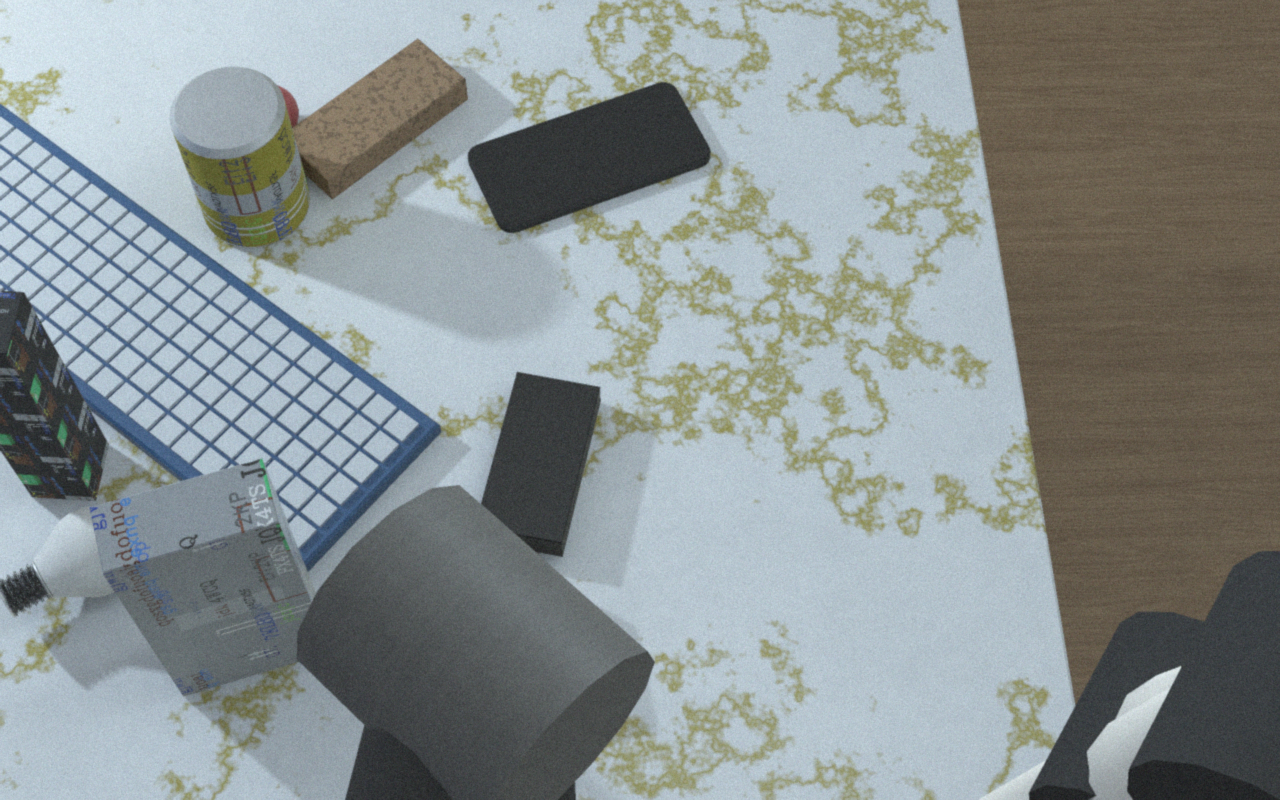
[INFO] the box at <208, 574>/the keyboard at <194, 348> closer to camera: The box.
[INFO] the surface at <923, 454> z distance from camera: 114.3cm.
[INFO] the surface at <653, 143> depth value: 125.1cm.
[INFO] the box at <208, 574>–the keyboard at <194, 348> distance: 26.4cm.
